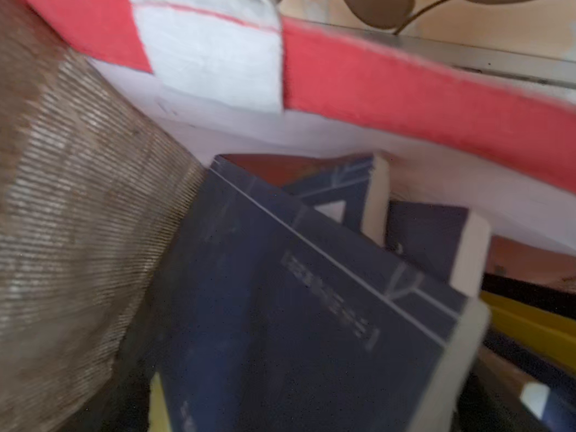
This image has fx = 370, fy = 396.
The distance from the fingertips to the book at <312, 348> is 0.9 cm.
